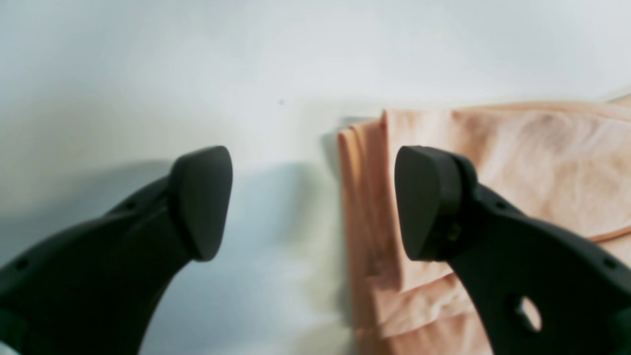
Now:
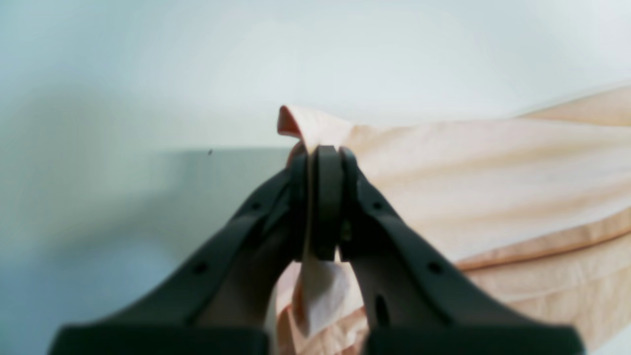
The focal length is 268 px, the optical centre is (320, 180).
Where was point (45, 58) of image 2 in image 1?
out of view
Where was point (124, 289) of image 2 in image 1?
hidden
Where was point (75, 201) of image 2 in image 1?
[122, 156]
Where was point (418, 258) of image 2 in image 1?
on the gripper
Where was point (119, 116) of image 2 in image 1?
[169, 58]
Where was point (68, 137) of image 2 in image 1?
[110, 81]
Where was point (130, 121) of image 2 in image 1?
[182, 65]
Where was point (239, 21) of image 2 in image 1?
out of view
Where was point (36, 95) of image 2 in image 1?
[70, 29]
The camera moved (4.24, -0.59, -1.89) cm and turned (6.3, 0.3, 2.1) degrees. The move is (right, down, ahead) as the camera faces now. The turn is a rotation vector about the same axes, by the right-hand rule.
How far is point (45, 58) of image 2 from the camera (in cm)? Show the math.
Match in image 1: out of view, so can't triangulate
Depth ≈ 16.5 cm
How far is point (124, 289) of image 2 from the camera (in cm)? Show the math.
Match in image 1: hidden, so can't triangulate
Depth ≈ 16.0 cm
